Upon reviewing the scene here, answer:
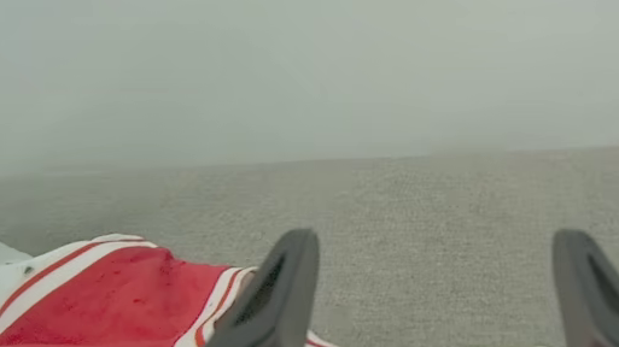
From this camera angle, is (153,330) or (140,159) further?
(140,159)

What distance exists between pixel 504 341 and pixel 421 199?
0.136 m

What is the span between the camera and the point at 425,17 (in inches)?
21.45

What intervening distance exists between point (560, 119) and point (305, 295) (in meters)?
0.523

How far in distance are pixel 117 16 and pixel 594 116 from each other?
0.478 metres

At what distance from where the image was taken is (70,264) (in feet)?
1.025

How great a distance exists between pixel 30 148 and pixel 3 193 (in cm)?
24.4

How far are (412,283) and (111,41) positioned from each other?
472 mm

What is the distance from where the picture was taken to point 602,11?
497 millimetres

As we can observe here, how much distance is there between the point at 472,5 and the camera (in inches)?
20.77

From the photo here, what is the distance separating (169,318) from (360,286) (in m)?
0.090

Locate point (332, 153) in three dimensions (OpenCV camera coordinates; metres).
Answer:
(0.026, -0.021, 0.635)

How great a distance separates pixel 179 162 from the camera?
694 millimetres

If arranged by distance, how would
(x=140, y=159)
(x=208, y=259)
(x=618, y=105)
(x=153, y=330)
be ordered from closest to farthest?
(x=153, y=330) < (x=208, y=259) < (x=618, y=105) < (x=140, y=159)

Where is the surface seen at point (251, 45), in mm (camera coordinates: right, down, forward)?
(-53, -125, 606)

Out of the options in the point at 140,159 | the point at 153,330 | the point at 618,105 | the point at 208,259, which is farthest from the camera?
the point at 140,159

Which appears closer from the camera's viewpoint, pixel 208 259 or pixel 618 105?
pixel 208 259

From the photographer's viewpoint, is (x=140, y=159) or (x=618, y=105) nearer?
(x=618, y=105)

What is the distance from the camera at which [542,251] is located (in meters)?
0.289

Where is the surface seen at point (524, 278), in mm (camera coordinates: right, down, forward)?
(104, 51, 271)

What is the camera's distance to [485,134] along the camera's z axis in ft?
1.902

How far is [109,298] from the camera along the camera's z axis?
29.9 cm

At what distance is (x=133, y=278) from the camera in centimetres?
30.8
